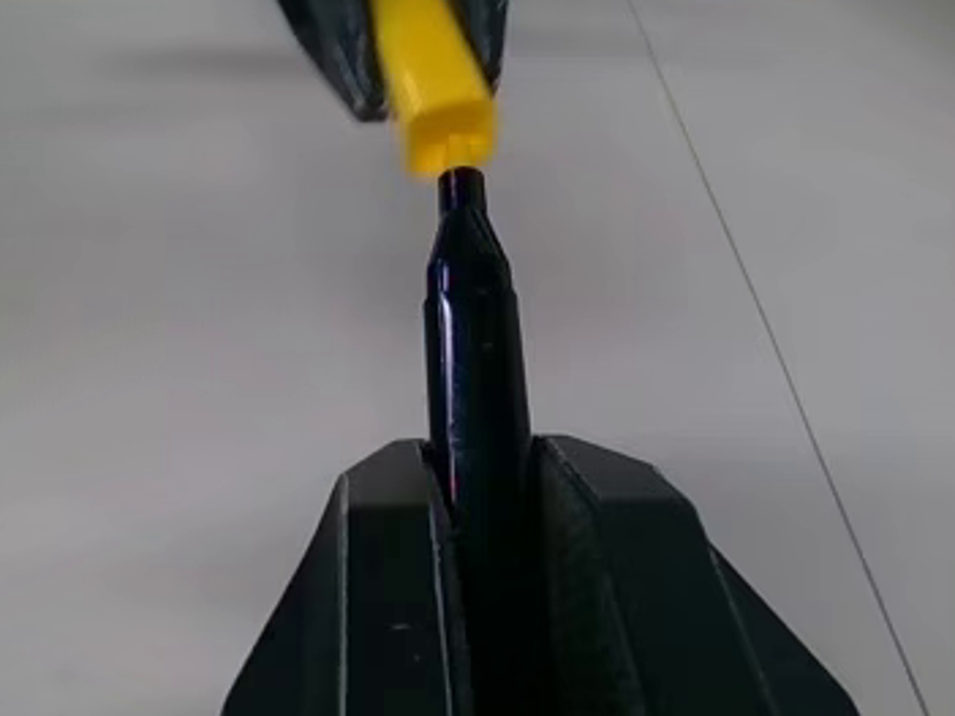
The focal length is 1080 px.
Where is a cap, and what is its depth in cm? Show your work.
Position in the image: (425, 55)
Opposite edges: (381, 68), (467, 44)
Size in the image = √((467 - 381)² + (68 - 44)²) = 89 px
Actual size ≈ 1.0 cm
Distance = focal length · actual size / size in the image = 1080 · 1.0 / 89 = 12.1 cm
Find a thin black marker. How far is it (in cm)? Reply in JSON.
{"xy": [466, 360], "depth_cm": 9.8}
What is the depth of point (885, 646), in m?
0.258
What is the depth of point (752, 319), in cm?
30.5
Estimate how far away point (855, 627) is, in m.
0.259
